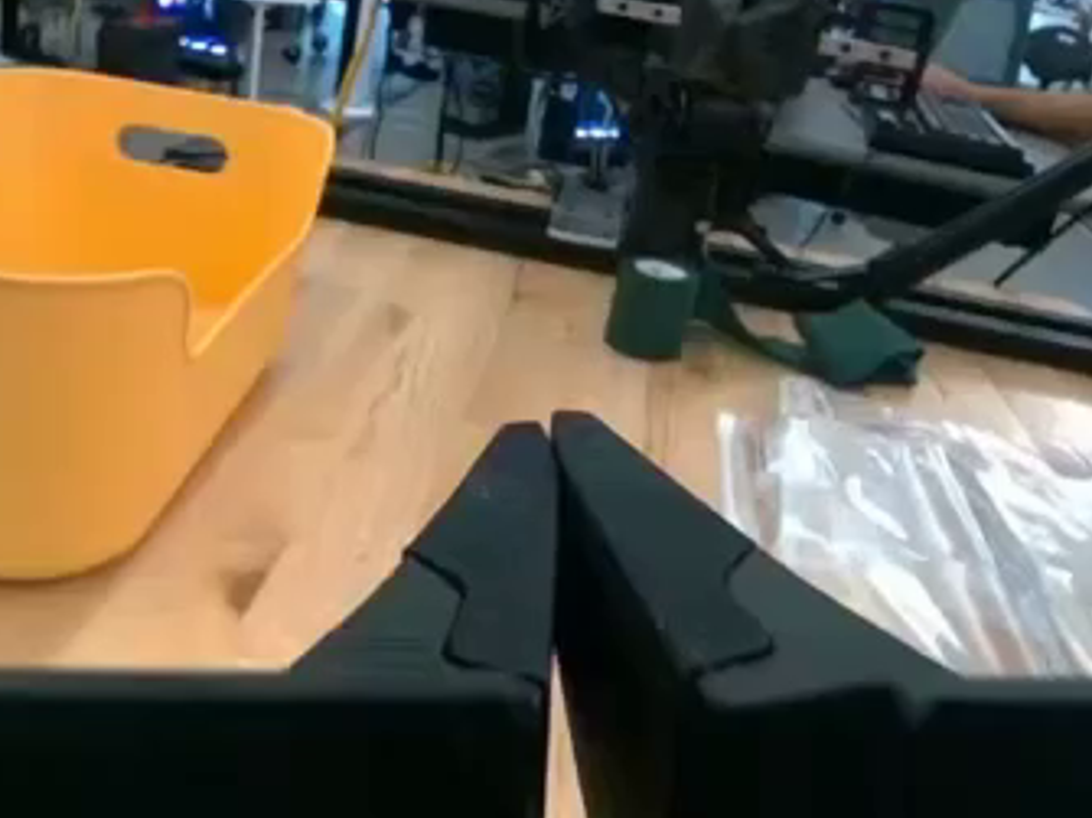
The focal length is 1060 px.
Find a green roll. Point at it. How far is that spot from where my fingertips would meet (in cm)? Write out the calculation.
Where the fingertips would meet: at (552, 471), depth ~ 11.0 cm
Green roll: at (653, 288), depth ~ 62.3 cm
Forward = object depth - fingertip depth = 62.3 - 11.0 = 51.3 cm
Right of the fingertips ~ 10.7 cm
Down from the fingertips ~ -1.8 cm
Straight-line distance = sqrt(forward**2 + right**2 + down**2) = sqrt(51.3**2 + 10.7**2 + (-1.8)**2) = 52.4 cm
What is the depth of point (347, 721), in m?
0.035
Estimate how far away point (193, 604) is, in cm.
36.4
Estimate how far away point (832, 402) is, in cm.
61.3
